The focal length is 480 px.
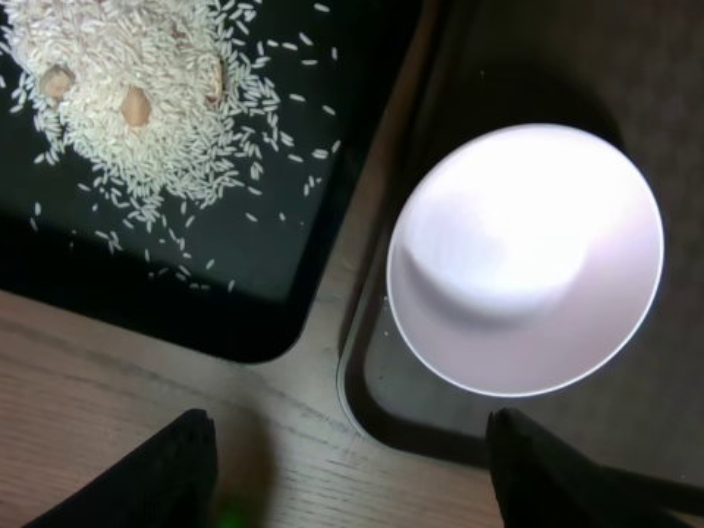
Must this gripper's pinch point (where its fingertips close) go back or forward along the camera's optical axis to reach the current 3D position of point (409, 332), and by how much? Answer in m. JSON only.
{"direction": "forward", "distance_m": 0.117}

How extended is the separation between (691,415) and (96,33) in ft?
1.238

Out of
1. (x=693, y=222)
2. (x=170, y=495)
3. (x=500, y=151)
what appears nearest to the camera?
(x=170, y=495)

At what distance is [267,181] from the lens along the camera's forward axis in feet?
0.763

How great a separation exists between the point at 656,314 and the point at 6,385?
36.0cm

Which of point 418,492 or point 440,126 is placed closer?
point 440,126

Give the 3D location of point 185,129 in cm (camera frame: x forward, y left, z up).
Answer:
(22.2, 7.8, 6.3)

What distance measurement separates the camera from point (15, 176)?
0.739 ft

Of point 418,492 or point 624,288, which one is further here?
point 418,492

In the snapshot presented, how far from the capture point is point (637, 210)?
20.6 centimetres

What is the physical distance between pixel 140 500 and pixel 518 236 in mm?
213

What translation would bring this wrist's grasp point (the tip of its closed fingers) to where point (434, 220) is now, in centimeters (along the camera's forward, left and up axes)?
(13.6, -4.2, 5.5)

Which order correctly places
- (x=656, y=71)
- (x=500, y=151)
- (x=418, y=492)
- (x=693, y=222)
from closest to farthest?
(x=500, y=151), (x=656, y=71), (x=693, y=222), (x=418, y=492)

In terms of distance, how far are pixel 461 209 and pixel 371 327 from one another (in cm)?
7.8

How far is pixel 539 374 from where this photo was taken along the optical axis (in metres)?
0.226

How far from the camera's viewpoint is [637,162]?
0.240m

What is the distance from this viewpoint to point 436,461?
269 mm

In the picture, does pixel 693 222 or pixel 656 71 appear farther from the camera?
pixel 693 222

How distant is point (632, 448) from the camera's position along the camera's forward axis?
286 mm

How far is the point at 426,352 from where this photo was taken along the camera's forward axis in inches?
8.48

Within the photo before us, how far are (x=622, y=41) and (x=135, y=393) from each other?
1.010 ft

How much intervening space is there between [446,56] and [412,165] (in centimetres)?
5.1

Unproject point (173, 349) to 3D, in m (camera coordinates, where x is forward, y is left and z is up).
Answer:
(0.257, 0.096, -0.046)

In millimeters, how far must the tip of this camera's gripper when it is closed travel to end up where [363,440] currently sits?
197

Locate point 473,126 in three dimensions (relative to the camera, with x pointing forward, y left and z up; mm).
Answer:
(231, -59, 67)

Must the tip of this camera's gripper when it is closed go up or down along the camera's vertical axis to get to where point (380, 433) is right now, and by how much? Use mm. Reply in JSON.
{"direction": "down", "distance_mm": 61}

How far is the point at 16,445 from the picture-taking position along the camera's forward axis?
0.267 metres
